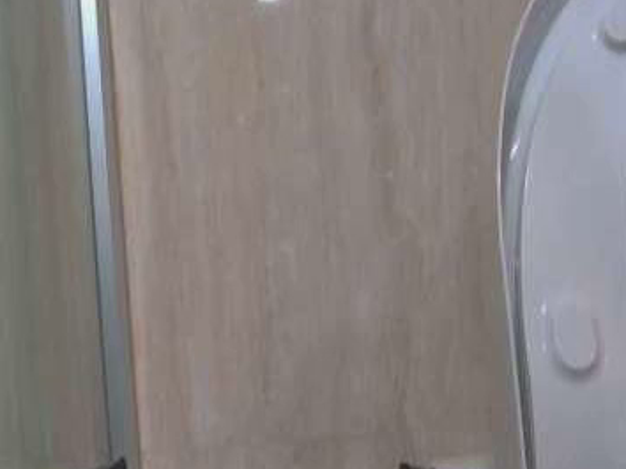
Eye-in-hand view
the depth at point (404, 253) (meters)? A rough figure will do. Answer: 0.71 m
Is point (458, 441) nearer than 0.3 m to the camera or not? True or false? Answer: False
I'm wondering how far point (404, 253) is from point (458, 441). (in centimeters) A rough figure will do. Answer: 18 cm
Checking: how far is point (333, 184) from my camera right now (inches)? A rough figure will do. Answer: 28 in
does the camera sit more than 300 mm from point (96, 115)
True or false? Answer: True
